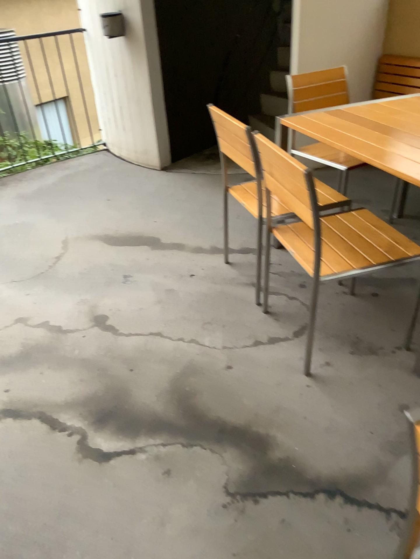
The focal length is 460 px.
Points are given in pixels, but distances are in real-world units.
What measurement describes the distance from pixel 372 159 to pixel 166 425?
1261 mm

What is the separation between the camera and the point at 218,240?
2.82 meters

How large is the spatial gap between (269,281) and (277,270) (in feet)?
0.38

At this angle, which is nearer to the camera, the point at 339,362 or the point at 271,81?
the point at 339,362

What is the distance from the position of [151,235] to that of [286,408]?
157 centimetres

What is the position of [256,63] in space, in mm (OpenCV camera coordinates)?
(441, -1982, 4371)

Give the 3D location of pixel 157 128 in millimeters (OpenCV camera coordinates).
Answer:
(-414, -1163, 3725)

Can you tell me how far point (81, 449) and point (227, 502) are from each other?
21.0 inches

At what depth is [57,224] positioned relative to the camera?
312 centimetres

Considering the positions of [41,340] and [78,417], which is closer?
[78,417]

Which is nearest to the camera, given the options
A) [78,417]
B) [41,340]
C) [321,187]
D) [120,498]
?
[120,498]

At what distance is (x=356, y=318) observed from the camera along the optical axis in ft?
6.90

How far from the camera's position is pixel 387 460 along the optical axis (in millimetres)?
1490

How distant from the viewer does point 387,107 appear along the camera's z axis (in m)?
2.36

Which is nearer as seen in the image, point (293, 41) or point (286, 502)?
point (286, 502)

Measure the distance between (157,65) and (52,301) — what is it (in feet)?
7.06

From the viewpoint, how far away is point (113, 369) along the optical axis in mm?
1915

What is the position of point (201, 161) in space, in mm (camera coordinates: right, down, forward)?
(-68, -978, 4051)

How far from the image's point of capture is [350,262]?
1.68m

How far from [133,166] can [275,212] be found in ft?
7.95

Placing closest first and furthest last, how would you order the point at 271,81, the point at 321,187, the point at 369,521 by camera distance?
1. the point at 369,521
2. the point at 321,187
3. the point at 271,81

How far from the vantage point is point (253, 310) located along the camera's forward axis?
221 cm

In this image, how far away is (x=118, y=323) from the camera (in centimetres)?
217
